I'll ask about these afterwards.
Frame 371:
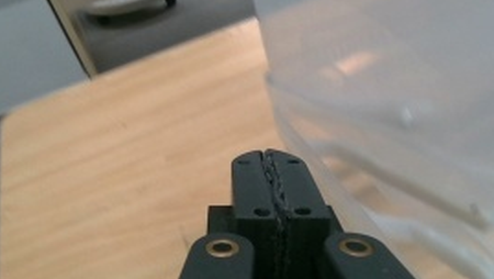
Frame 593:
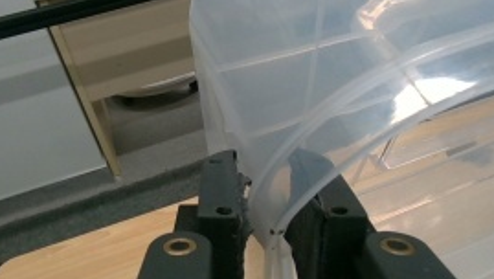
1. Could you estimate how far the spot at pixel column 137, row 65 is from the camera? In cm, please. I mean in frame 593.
135.5 cm.
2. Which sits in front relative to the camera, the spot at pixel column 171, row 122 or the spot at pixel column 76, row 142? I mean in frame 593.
The spot at pixel column 76, row 142.
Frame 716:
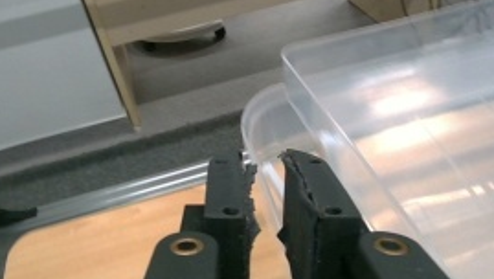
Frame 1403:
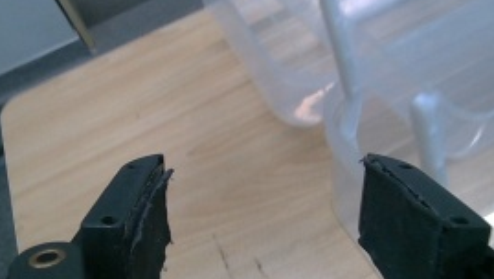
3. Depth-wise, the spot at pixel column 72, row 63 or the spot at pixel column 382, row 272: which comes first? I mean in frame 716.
The spot at pixel column 382, row 272.
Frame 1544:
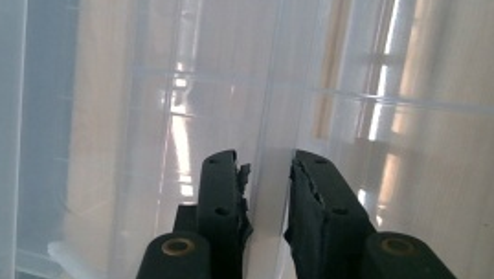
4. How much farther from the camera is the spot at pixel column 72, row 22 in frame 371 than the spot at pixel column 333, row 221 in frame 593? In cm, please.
128.2 cm.
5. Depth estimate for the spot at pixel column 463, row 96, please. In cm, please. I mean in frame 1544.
24.4 cm.
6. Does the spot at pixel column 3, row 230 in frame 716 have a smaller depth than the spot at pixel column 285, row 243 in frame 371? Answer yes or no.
No.
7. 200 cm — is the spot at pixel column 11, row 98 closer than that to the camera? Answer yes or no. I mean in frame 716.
Yes.
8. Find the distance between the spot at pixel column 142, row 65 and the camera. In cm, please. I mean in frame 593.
136.3 cm.
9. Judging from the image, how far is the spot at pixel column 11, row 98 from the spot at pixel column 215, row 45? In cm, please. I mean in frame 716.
93.4 cm.
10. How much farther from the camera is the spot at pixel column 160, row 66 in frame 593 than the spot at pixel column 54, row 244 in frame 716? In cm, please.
102.4 cm.
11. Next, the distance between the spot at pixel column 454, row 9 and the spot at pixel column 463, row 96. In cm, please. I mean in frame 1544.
5.1 cm.
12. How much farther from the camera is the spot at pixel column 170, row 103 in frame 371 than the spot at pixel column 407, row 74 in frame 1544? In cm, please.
17.8 cm.
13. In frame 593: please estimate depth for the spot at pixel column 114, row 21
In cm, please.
126.1 cm.
